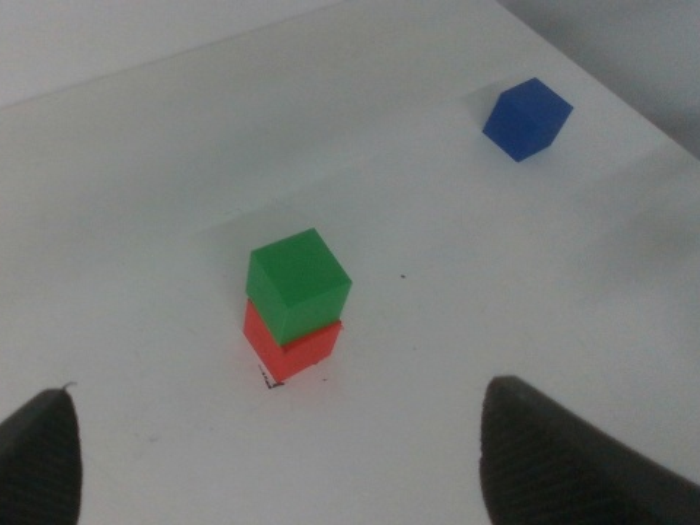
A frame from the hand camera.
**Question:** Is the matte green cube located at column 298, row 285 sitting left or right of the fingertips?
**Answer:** Right for the matte green cube located at column 298, row 285.

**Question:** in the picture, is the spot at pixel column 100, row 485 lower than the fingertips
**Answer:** Yes.

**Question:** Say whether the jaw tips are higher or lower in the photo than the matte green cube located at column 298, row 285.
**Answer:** The jaw tips are lower in the photo.

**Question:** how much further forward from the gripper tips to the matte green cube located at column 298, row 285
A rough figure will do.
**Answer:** Close to 0.29 metres.

